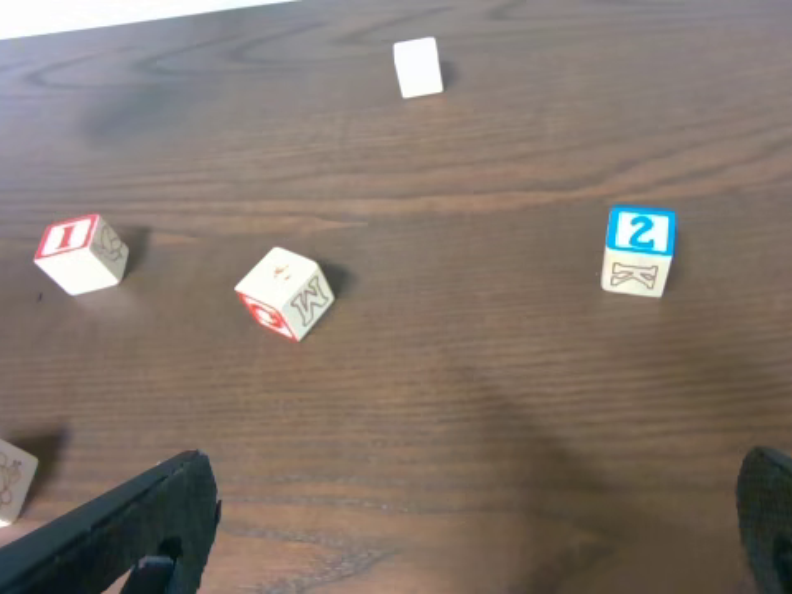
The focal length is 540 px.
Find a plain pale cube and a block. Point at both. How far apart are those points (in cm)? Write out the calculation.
Plain pale cube: pixel (416, 60), depth ≈ 38.6 cm
Block: pixel (83, 253), depth ≈ 28.8 cm
Gap across the image ≈ 22.6 cm
Depth gap = 38.6 - 28.8 = 9.8 cm
Total distance = sqrt(gap across the image^2 + depth gap^2) = sqrt(22.6^2 + 9.8^2) = 24.6 cm
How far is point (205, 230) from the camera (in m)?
0.332
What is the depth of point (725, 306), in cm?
25.1
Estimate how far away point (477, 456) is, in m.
0.220
